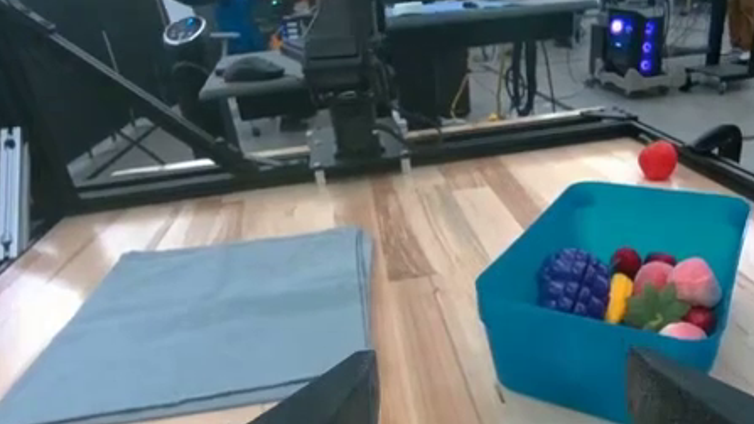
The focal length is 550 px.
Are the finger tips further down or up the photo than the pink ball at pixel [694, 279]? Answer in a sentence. The finger tips are further down in the photo.
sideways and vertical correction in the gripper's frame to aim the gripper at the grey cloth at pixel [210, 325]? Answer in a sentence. Move the gripper 18.9 cm to the left and 12.2 cm down.
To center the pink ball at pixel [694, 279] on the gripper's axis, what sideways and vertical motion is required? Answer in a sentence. In gripper coordinates, pointing the fingers straight at the pink ball at pixel [694, 279] calls for a shift of 14.1 cm to the right and 6.7 cm down.
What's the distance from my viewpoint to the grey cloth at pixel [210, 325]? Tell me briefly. Maybe 40.3 cm.
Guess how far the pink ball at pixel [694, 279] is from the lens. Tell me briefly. Looks like 33.9 cm.
